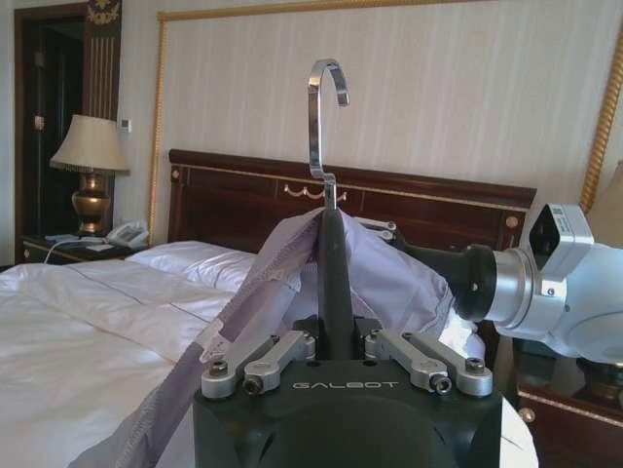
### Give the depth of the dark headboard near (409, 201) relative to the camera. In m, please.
Approx. 1.789 meters

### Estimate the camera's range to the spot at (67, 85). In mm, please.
Approx. 3225 millimeters

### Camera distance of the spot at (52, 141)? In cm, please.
Approx. 321.8 centimeters

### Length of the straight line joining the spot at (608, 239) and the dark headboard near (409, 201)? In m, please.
Approx. 0.768 meters

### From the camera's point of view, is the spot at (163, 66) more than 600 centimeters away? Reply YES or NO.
NO

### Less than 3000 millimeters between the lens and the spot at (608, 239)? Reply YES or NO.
YES

